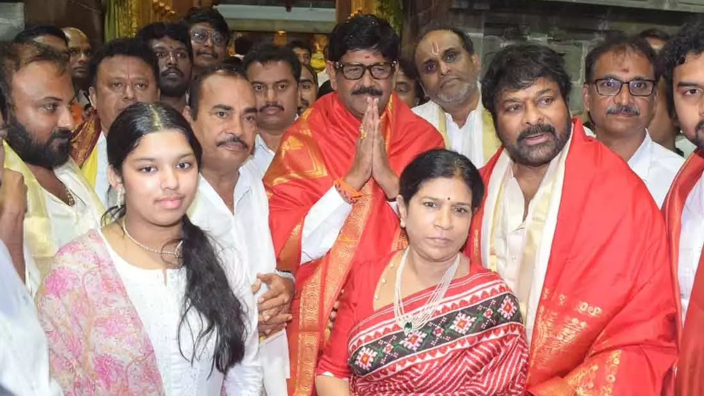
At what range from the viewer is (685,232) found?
237 cm

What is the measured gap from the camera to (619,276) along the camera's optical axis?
2.25m

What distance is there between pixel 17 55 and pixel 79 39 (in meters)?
1.98

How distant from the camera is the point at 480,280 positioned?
2256 millimetres

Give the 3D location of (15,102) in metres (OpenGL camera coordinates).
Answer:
(-1.12, 0.32, -2.42)

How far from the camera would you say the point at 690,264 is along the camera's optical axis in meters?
2.29

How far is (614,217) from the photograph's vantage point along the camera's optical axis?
232cm

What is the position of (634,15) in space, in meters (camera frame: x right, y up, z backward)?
(2.50, 1.62, -6.36)

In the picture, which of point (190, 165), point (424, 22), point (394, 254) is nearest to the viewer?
point (190, 165)

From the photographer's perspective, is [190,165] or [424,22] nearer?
[190,165]

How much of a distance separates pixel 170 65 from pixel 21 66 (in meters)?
1.46

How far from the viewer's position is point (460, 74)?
12.7 feet

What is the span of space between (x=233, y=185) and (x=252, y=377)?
37.2 inches

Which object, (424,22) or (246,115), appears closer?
(246,115)

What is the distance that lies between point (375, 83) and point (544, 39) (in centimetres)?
364

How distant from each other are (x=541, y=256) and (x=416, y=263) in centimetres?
42

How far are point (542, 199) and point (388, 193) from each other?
2.09 feet

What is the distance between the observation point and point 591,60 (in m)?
3.20

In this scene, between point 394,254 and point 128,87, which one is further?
point 128,87

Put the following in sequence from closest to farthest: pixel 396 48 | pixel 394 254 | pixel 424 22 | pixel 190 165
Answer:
pixel 190 165 < pixel 394 254 < pixel 396 48 < pixel 424 22

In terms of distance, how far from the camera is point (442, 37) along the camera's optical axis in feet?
12.8

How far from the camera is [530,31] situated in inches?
244

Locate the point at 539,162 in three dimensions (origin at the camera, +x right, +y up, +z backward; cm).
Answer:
(65, 12, -247)
